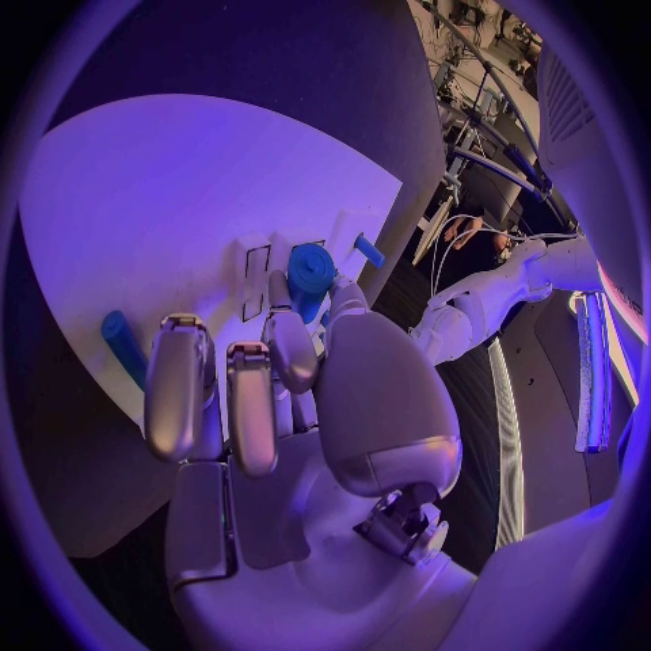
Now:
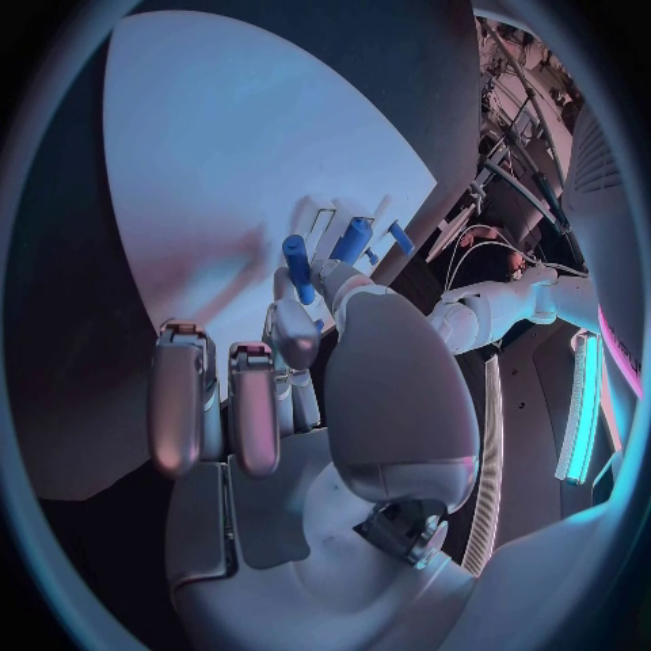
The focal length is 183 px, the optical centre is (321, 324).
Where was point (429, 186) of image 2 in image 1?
[394, 189]
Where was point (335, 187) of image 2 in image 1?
[269, 220]
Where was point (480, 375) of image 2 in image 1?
[485, 362]
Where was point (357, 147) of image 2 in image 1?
[282, 169]
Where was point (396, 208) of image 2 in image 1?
[357, 220]
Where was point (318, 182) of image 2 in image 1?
[244, 221]
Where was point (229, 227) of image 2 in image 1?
[158, 293]
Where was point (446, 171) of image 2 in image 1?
[411, 169]
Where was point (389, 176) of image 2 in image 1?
[338, 189]
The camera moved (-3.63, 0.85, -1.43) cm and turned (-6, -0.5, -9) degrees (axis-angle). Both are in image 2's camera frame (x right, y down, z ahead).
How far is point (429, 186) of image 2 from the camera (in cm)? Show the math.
In image 1: (394, 189)
Lens distortion: too large to triangulate
Depth by eye ≈ 24.2 cm
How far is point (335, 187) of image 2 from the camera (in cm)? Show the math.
In image 1: (269, 220)
Lens distortion: too large to triangulate
Depth by eye ≈ 12.6 cm
